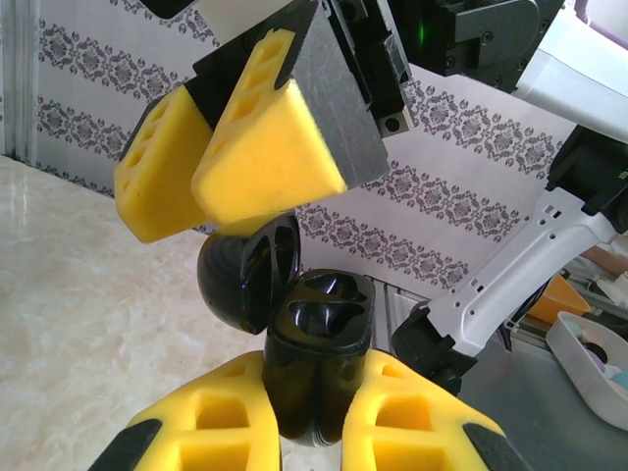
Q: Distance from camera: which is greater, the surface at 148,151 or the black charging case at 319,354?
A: the surface at 148,151
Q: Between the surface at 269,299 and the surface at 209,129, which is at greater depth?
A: the surface at 209,129
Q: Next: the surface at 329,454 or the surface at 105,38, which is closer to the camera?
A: the surface at 329,454
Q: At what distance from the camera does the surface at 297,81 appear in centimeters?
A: 9.8 centimetres
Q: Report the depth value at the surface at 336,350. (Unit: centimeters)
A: 6.9 centimetres
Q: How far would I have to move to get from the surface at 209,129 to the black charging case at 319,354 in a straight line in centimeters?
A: 12.1 centimetres
